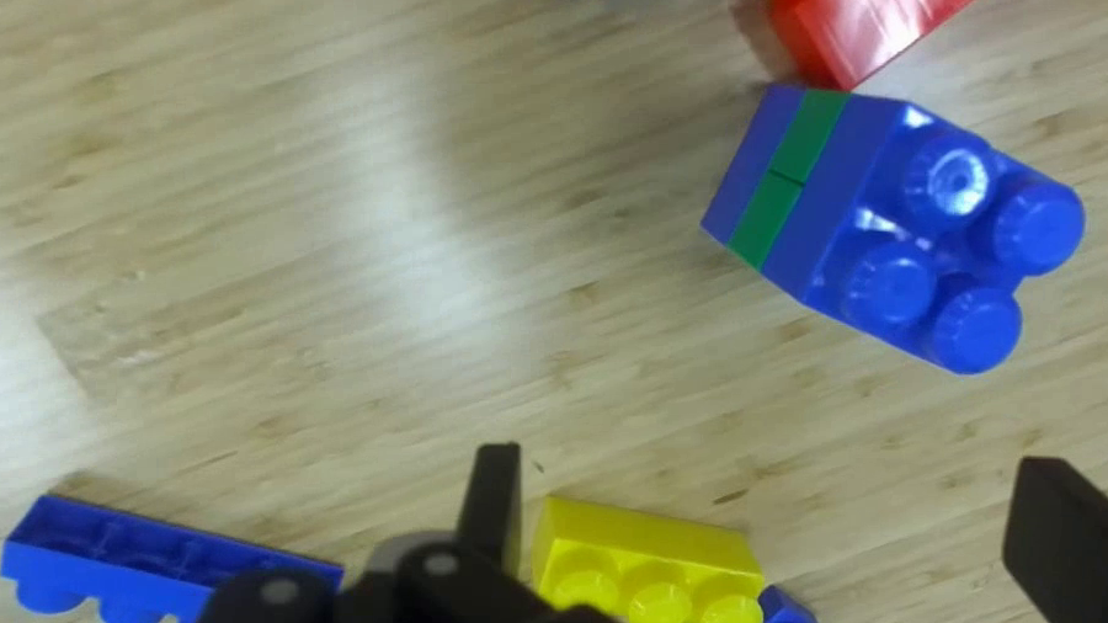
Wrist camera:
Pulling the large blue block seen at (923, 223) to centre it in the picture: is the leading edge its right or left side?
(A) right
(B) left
(B)
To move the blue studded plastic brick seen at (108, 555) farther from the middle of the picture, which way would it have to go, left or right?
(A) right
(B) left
(B)
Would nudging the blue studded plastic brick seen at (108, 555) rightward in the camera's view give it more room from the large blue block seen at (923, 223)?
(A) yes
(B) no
(B)
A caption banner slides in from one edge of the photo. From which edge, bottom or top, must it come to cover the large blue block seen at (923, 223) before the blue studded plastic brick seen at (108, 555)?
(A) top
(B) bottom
(A)
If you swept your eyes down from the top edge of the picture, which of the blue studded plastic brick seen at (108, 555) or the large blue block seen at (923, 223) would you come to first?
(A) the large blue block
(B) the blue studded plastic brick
(A)
